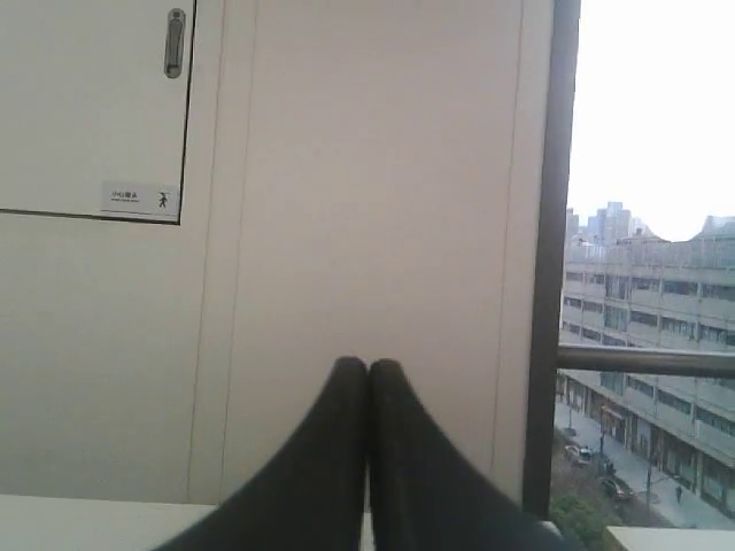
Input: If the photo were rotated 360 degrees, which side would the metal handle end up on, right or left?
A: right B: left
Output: B
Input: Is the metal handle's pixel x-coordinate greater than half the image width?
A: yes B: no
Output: B
